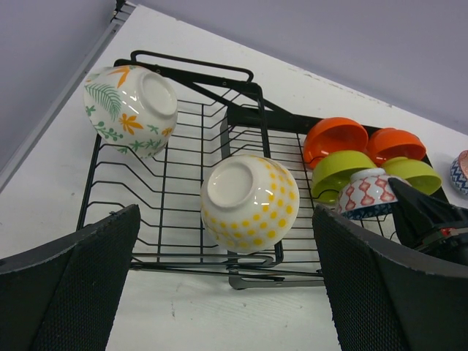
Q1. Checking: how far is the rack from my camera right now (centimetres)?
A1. around 45.5 cm

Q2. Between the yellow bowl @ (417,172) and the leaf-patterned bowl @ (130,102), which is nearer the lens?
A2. the leaf-patterned bowl

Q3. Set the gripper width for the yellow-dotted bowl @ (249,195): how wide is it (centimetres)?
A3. around 9.8 cm

